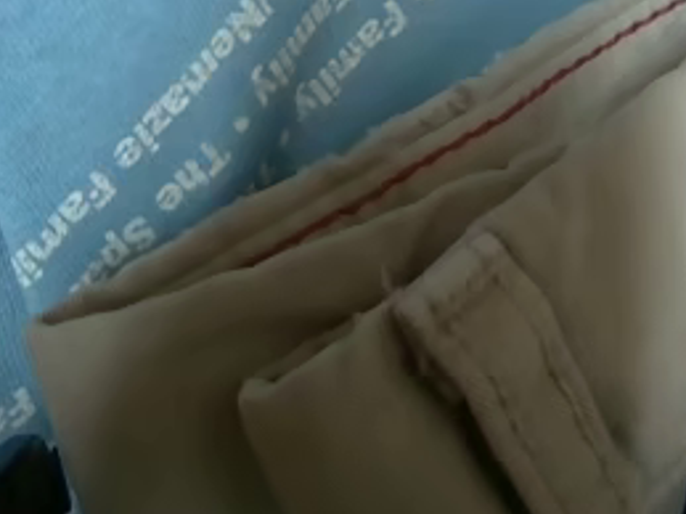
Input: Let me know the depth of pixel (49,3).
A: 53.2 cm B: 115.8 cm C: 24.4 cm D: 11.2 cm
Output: D
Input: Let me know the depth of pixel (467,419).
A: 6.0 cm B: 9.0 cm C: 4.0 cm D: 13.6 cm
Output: B
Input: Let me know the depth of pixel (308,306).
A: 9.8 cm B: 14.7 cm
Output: A
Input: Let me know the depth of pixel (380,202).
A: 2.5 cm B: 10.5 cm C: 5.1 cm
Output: B
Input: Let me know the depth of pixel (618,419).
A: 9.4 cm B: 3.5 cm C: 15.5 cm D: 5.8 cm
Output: A
